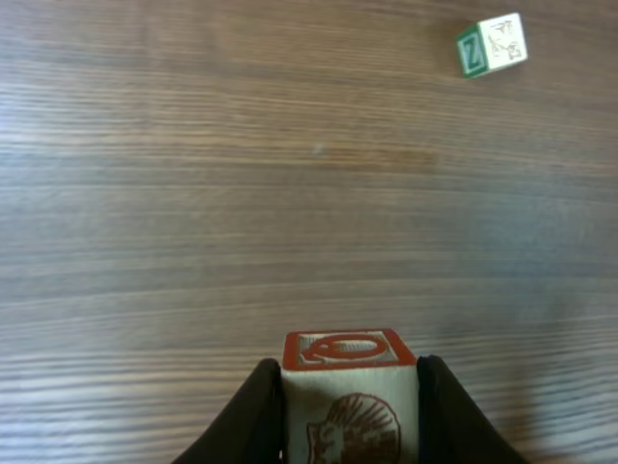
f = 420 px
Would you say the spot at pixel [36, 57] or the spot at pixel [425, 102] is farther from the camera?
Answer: the spot at pixel [425, 102]
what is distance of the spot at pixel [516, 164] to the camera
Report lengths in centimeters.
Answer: approx. 29.9cm
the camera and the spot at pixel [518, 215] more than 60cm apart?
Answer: no
